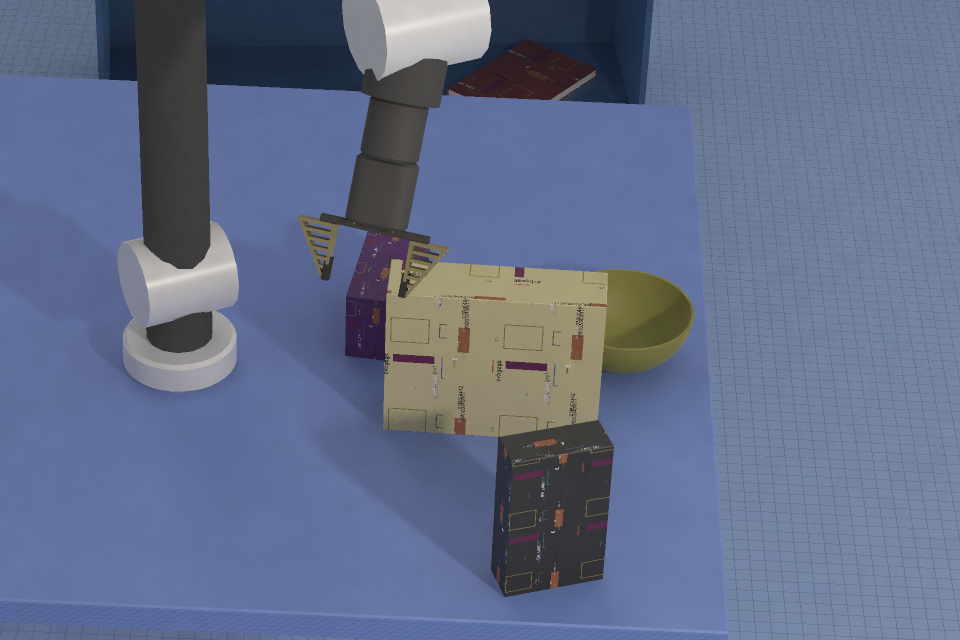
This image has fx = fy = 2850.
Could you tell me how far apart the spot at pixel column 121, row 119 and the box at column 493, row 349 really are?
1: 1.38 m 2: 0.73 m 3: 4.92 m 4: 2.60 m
2: 0.73 m

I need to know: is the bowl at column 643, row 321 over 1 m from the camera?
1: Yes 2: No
1: Yes

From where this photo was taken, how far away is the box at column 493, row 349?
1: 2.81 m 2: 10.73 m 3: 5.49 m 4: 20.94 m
1: 2.81 m

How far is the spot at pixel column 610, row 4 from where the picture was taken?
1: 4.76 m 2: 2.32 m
1: 4.76 m

